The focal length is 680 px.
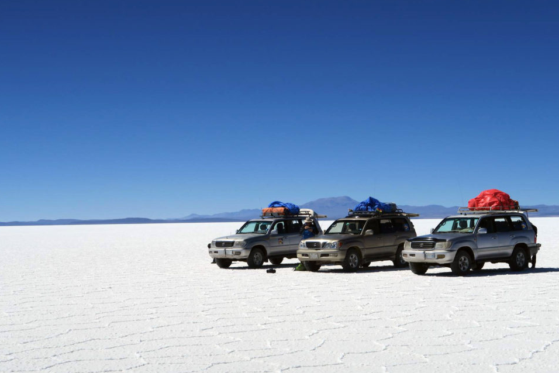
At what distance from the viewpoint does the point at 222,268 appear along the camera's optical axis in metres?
21.4

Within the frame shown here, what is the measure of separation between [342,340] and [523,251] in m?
11.9

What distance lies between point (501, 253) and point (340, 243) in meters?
4.41

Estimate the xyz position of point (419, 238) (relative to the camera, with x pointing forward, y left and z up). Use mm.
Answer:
(18118, -3760, -1390)

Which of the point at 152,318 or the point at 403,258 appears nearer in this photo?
the point at 152,318

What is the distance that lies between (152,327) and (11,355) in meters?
2.29

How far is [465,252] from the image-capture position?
1776 cm

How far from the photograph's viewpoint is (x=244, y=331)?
9.51 metres

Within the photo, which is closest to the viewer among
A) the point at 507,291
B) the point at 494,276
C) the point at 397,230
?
the point at 507,291

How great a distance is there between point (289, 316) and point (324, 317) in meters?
0.58

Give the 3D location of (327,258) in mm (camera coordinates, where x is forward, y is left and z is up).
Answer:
(19095, -1347, -2042)

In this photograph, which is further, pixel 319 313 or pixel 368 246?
pixel 368 246

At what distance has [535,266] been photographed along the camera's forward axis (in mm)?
20264

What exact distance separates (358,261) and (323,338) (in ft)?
35.0

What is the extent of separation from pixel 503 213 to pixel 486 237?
126cm

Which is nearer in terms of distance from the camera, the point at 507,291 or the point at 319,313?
the point at 319,313

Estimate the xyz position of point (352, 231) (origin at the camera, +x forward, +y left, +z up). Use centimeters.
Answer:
(2031, -221, -135)

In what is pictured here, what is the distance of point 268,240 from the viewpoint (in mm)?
21535

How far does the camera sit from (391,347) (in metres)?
8.27

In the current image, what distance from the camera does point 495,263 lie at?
22.4 metres

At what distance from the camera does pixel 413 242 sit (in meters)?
18.1

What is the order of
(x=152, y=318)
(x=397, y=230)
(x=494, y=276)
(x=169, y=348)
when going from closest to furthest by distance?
(x=169, y=348)
(x=152, y=318)
(x=494, y=276)
(x=397, y=230)

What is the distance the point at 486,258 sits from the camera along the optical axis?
1813 cm
